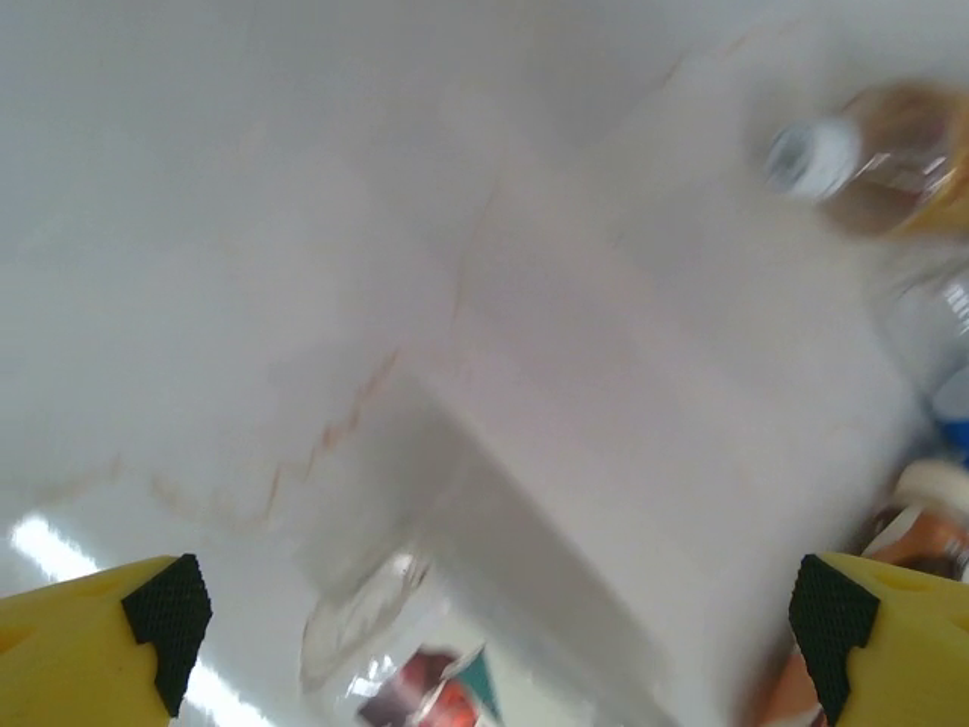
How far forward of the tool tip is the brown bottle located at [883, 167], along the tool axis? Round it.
18 centimeters
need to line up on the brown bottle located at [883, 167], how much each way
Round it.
Right 16 centimeters, up 4 centimeters
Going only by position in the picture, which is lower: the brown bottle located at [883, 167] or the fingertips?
The fingertips
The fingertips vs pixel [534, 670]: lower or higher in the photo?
Higher
